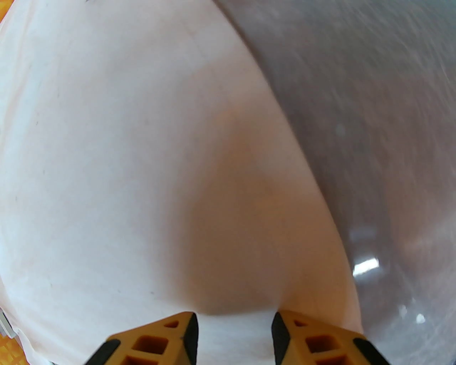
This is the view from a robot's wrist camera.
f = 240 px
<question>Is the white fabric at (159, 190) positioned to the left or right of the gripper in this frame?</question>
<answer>left</answer>
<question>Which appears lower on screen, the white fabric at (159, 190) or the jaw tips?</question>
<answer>the jaw tips</answer>
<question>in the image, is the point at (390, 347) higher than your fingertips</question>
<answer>no</answer>
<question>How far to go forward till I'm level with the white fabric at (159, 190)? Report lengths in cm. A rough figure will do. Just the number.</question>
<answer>2</answer>
